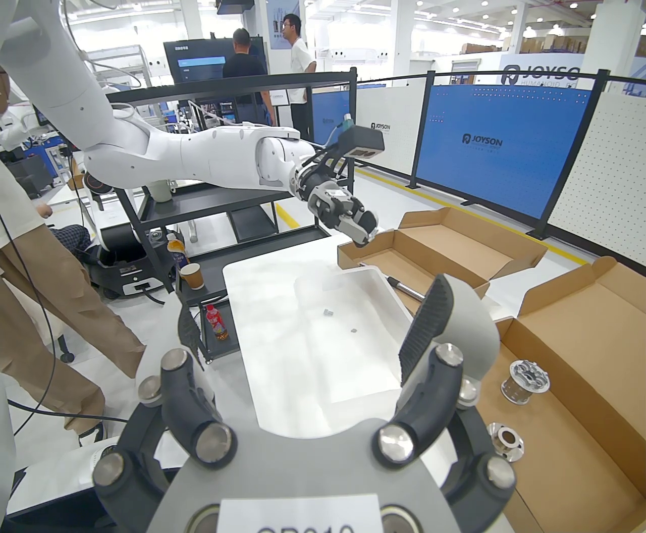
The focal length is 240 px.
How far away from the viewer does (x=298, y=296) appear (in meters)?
0.595

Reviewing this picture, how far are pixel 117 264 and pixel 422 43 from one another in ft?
18.186

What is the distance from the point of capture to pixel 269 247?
50.25 inches

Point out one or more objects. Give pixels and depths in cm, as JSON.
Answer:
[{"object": "hub", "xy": [524, 382], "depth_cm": 35.5}]

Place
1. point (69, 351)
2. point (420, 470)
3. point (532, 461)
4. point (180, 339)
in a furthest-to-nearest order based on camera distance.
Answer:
point (69, 351) > point (532, 461) > point (180, 339) > point (420, 470)

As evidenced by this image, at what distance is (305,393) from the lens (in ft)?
1.344

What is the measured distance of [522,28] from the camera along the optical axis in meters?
2.792

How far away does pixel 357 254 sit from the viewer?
2.398ft

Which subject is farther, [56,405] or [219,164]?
[56,405]

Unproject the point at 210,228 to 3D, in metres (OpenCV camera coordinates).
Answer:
(-1.083, -0.335, 2.536)

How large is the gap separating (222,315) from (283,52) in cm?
394.4

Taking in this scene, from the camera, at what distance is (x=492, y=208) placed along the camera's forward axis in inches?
85.34

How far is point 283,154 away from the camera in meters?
0.445

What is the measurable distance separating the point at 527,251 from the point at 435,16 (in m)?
5.355

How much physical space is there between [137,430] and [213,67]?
416.3cm

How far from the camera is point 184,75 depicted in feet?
10.029

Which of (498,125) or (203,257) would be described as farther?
(498,125)

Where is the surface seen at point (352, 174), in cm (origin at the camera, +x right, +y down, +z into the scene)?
(14.9, -34.3, 96.2)
